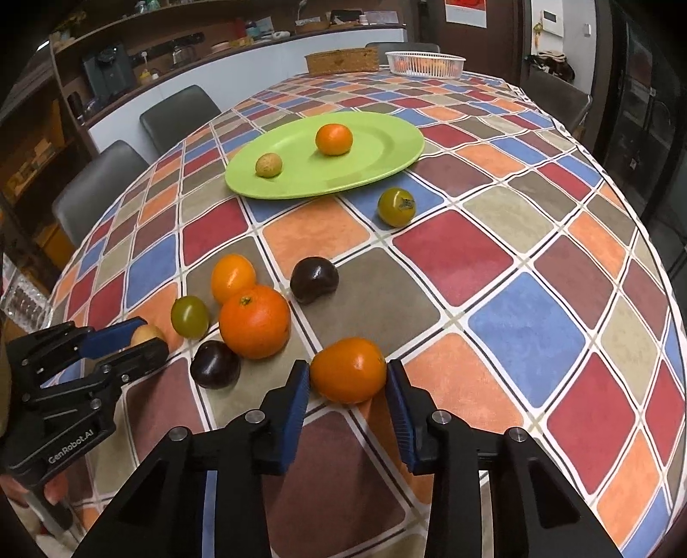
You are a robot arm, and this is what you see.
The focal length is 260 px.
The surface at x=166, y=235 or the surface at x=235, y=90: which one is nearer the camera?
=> surface at x=166, y=235
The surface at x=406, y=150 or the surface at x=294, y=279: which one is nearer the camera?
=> surface at x=294, y=279
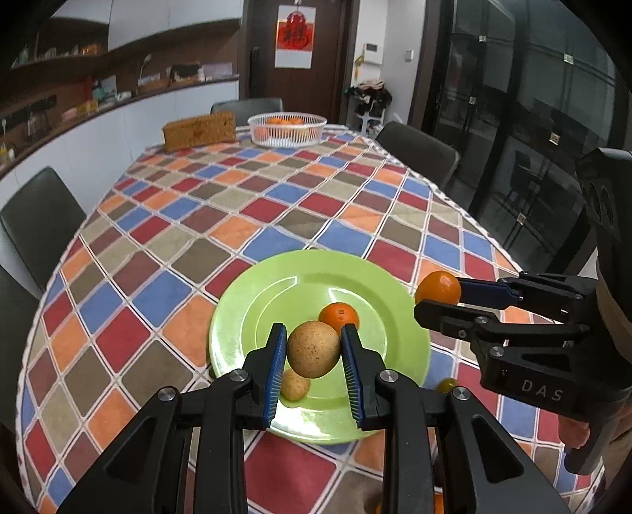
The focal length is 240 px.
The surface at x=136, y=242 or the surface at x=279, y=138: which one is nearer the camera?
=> surface at x=136, y=242
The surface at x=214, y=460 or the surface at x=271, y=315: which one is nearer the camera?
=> surface at x=214, y=460
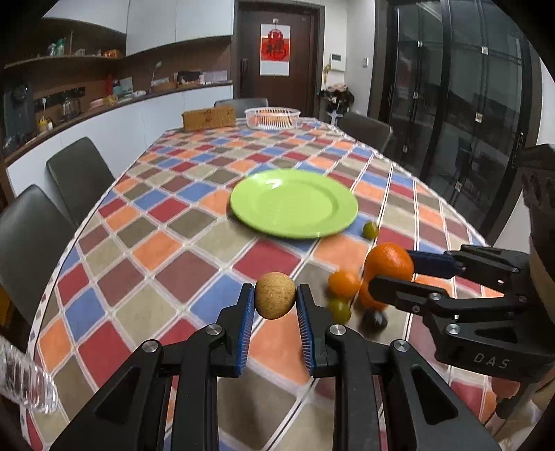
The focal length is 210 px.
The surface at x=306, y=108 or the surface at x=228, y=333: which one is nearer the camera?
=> surface at x=228, y=333
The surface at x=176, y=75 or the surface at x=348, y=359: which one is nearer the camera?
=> surface at x=348, y=359
